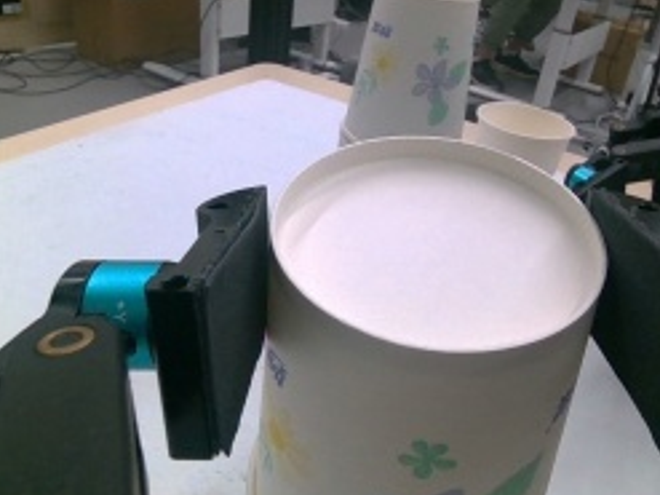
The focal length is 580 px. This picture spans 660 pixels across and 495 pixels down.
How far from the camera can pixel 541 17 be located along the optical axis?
9.165 feet

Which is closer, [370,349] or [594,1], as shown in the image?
[370,349]

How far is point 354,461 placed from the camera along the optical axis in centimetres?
8.4

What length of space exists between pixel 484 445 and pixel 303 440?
2.7 centimetres

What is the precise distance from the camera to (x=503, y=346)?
7.2 cm

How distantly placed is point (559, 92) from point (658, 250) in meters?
3.195

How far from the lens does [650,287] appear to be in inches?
3.12

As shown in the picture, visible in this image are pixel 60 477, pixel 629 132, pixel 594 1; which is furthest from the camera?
pixel 594 1

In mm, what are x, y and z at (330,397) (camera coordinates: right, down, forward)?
(0, 21, 82)

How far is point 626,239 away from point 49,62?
275.2 cm

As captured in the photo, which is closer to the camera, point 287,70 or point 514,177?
point 514,177

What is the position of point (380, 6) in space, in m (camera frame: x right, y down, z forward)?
(0.026, -0.120, 0.284)

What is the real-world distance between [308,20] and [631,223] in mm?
2669

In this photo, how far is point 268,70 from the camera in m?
0.767

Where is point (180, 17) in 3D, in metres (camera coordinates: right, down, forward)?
(-0.644, -0.998, 2.527)

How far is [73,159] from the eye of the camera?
46.0 cm

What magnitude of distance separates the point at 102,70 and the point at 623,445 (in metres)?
2.558

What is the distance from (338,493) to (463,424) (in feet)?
0.078

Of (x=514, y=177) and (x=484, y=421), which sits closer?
(x=484, y=421)

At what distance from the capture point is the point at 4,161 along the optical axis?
1.452 feet

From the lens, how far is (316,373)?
82 mm

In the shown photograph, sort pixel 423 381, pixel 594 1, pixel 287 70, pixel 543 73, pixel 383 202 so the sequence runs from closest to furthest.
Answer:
pixel 423 381
pixel 383 202
pixel 287 70
pixel 543 73
pixel 594 1

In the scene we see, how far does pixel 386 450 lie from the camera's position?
81mm
